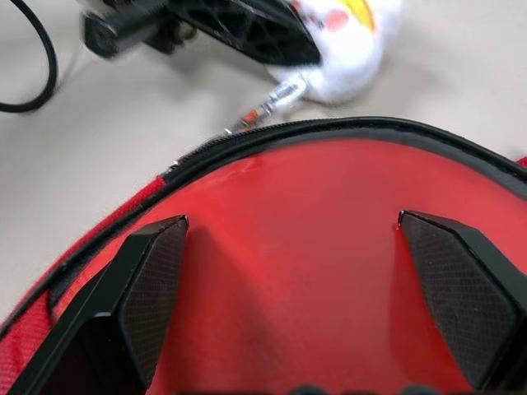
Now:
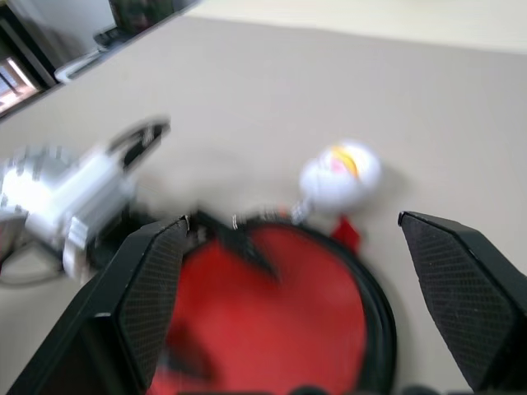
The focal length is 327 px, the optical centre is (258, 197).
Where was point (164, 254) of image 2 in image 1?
on the gripper
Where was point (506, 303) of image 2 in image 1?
on the gripper
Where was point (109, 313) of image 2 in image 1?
on the gripper
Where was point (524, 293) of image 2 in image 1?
on the gripper
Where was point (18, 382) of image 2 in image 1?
on the gripper
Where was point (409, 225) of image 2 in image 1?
on the gripper
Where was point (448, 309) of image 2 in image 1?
on the gripper
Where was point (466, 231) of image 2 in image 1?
on the gripper
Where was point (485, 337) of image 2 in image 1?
on the gripper
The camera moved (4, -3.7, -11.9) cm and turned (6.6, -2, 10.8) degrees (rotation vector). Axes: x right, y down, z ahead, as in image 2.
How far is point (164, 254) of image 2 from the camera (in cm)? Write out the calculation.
Same point in image 1: it moves with the camera, so can't triangulate
Depth ≈ 8.3 cm
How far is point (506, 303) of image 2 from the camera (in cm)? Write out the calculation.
Same point in image 1: it moves with the camera, so can't triangulate
Depth ≈ 6.0 cm
